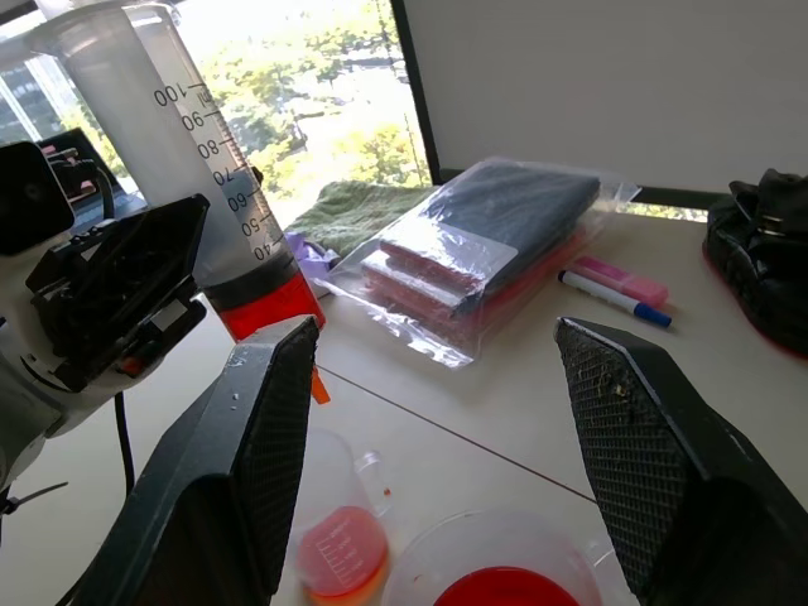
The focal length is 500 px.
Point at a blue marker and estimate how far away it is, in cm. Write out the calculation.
Pixel: (638, 308)
Edges: (559, 273), (671, 323)
Apparent size = sqrt((671 - 559)^2 + (323 - 273)^2) = 123 px
Physical size: about 12.1 cm
Distance = focal length * physical size / apparent size = 500 * 12.1 / 123 = 49.2 cm
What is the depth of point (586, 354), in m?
0.09
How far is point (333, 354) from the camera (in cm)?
53.2
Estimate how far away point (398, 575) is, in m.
0.22
